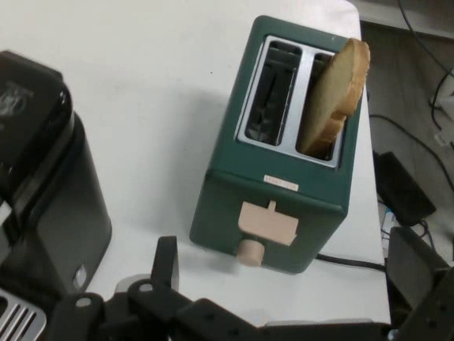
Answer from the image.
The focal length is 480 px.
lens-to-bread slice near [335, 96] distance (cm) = 44.2
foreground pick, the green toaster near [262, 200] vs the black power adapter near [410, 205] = green toaster
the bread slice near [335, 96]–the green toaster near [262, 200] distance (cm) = 12.1
